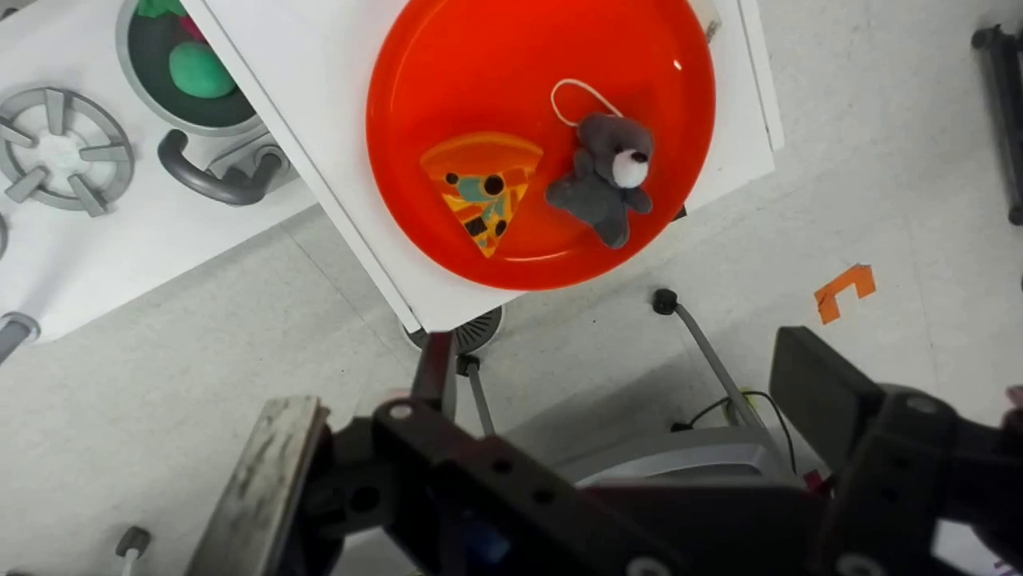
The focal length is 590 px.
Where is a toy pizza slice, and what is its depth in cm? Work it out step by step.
Position in the image: (481, 166)
Edge pixels: (423, 155), (519, 205)
Span in the image = sqrt((519 - 423)^2 + (205 - 155)^2) = 108 px
True span ≈ 5.8 cm
Distance from the camera = focal length * true span / span in the image = 590 * 5.8 / 108 = 31.7 cm
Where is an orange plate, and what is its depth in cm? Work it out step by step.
Position in the image: (474, 61)
Edge pixels: (368, 145), (708, 145)
Span in the image = 708 - 368 = 340 px
True span ≈ 18.1 cm
Distance from the camera = focal length * true span / span in the image = 590 * 18.1 / 340 = 31.4 cm
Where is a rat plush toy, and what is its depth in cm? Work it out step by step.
Position in the image: (598, 190)
Edge pixels: (588, 223), (637, 122)
Span in the image = sqrt((637 - 588)^2 + (223 - 122)^2) = 112 px
True span ≈ 5.8 cm
Distance from the camera = focal length * true span / span in the image = 590 * 5.8 / 112 = 30.6 cm
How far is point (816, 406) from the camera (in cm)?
13.9
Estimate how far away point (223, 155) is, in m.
0.676
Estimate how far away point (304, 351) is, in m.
1.355
